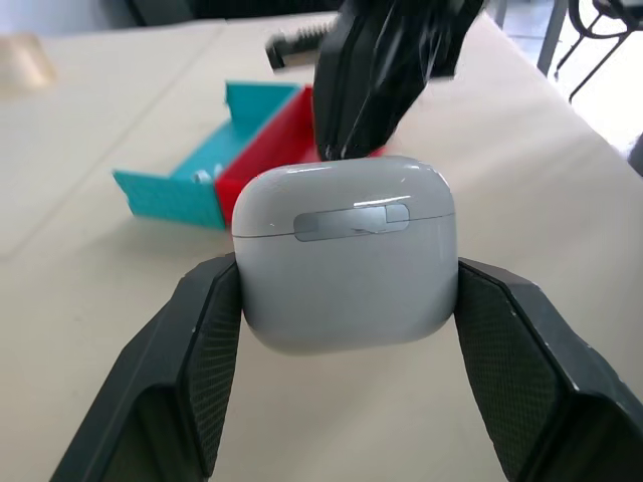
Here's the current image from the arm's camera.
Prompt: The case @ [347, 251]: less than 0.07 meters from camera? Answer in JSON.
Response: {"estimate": false}

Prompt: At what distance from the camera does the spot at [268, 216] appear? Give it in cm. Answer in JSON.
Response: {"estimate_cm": 8.8}

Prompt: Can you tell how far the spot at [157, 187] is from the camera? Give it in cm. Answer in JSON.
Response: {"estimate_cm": 28.3}

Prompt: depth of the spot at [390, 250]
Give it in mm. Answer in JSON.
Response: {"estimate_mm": 90}

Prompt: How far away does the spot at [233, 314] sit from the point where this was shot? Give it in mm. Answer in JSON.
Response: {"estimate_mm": 90}

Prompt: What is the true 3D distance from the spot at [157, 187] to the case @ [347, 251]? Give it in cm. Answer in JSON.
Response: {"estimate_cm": 23.3}

